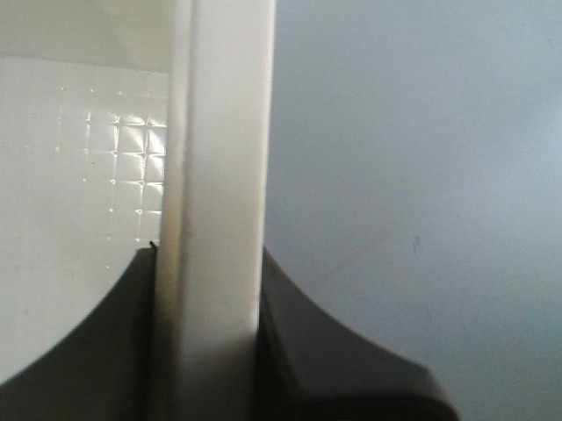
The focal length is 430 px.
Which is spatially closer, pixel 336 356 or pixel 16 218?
pixel 336 356

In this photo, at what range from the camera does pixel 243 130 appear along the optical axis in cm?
8.9

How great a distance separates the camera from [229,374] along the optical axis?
8.6 centimetres

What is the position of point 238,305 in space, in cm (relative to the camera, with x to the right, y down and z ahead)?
(-0.8, 2.2, 8.6)

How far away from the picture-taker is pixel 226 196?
8.7 cm

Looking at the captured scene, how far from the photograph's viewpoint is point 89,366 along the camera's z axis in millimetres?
65

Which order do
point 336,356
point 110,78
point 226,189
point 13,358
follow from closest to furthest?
1. point 336,356
2. point 226,189
3. point 110,78
4. point 13,358

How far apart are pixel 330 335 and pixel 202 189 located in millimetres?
36

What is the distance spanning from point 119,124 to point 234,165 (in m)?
0.215

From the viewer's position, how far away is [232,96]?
88mm

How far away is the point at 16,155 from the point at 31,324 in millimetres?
155

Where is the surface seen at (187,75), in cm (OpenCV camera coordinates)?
(-1.9, -2.4, 8.8)

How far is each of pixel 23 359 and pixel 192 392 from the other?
1.137ft

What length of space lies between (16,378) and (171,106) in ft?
0.181

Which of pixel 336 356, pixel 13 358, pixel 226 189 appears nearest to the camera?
pixel 336 356

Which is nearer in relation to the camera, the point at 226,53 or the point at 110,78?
the point at 226,53

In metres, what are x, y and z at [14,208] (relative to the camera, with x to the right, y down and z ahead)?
(-0.175, 0.009, 0.291)

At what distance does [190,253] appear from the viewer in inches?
3.38

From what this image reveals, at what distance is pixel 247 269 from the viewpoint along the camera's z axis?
0.089m

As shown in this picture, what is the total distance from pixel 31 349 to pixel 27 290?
9.9cm

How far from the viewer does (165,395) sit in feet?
0.282

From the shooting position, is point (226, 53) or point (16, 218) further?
point (16, 218)

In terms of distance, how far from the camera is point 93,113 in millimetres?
277
